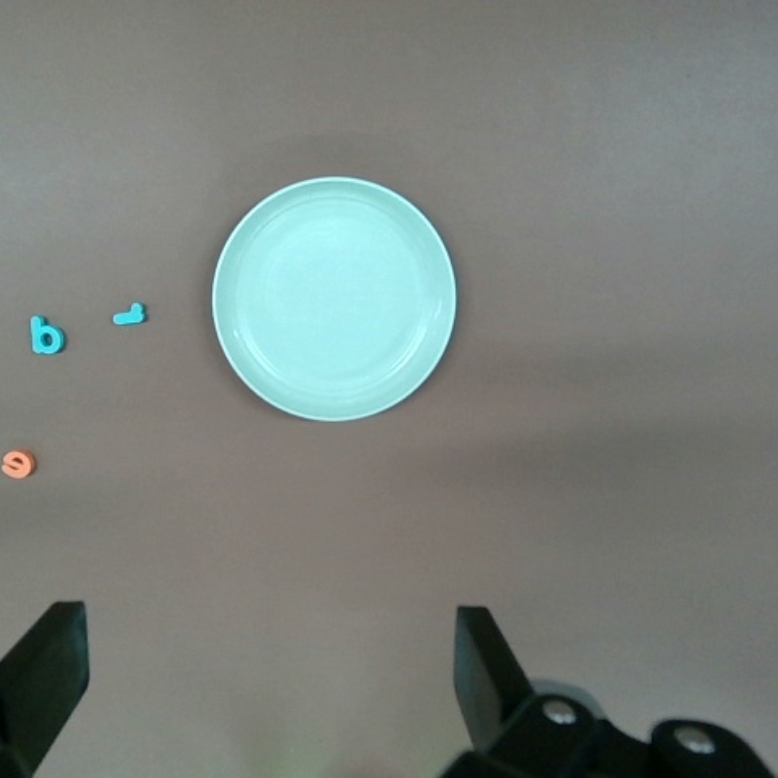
<question>How far ahead along the tool axis is the mint green plate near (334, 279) from the TCP?</question>
<answer>378 mm</answer>
<question>In the left-right direction, how far is the mint green plate from the fingers?</question>
<answer>28 mm to the right</answer>
<question>how much up/down does the arm need to go, in the tool frame, to face the mint green plate straight on</question>
<answer>111 mm up</answer>
